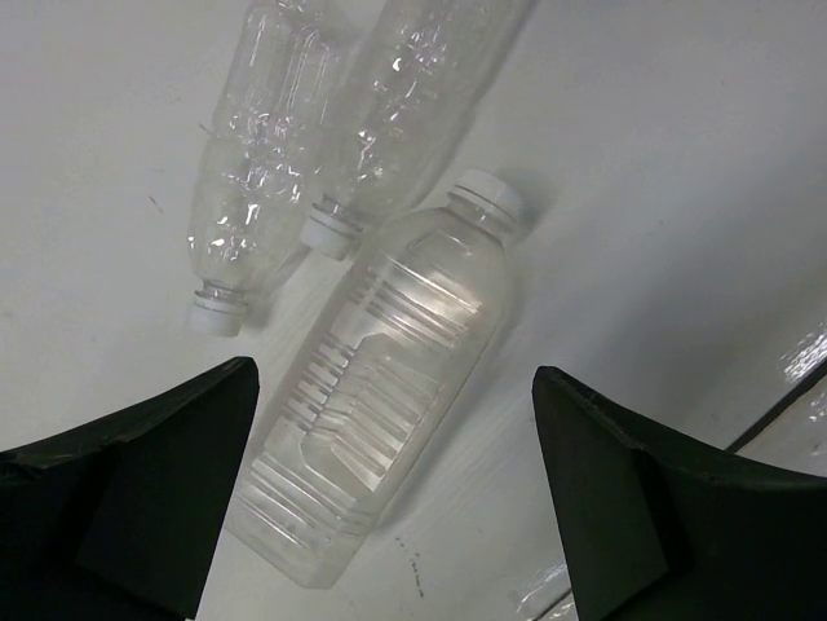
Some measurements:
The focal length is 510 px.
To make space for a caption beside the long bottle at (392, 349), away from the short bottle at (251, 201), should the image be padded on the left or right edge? Right
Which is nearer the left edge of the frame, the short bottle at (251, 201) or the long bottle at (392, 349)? The short bottle
